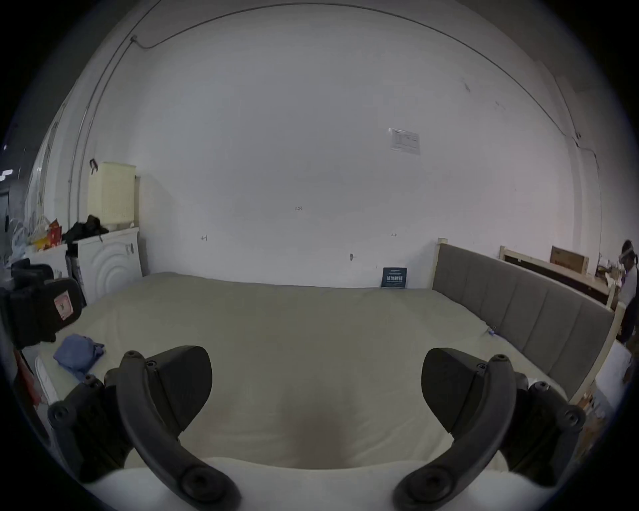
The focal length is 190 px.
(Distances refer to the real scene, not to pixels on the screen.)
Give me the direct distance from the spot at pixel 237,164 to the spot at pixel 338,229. 0.759 metres
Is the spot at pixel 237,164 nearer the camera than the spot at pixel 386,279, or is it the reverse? the spot at pixel 237,164
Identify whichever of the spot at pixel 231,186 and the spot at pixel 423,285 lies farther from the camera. the spot at pixel 423,285
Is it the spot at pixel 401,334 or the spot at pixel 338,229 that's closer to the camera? the spot at pixel 401,334
